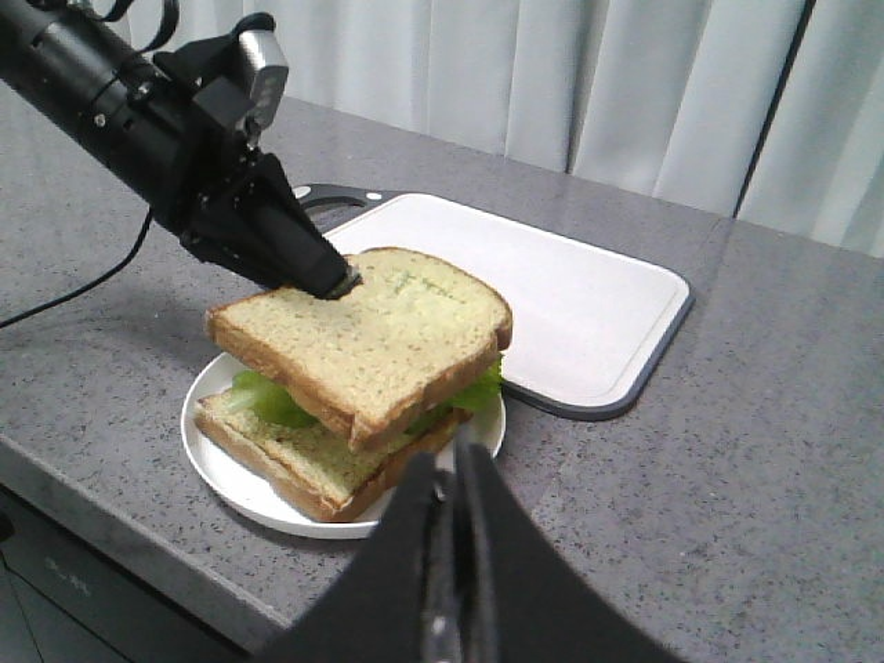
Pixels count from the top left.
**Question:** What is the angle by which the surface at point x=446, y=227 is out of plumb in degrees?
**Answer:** 90

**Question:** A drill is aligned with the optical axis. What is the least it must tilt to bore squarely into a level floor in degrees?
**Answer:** 56

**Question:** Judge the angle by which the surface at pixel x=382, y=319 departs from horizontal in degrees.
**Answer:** 4

